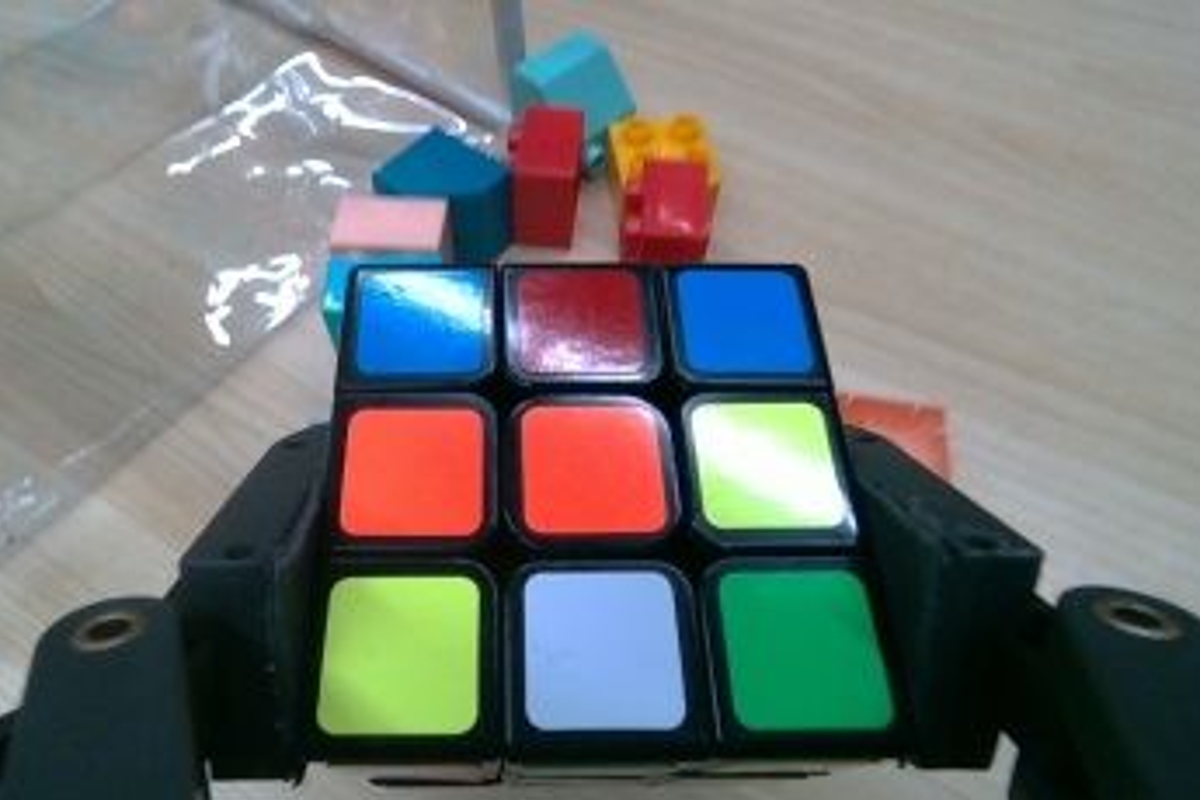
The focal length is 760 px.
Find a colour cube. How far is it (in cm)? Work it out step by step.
Pixel: (596, 617)
Endpoints: (321, 521), (860, 521)
Span in the image = 860 - 321 = 539 px
Real span ≈ 5.7 cm
Depth = focal length · real span / span in the image = 760 · 5.7 / 539 = 8.0 cm
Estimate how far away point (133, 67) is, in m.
0.304
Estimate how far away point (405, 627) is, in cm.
7.6
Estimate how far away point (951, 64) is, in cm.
29.4
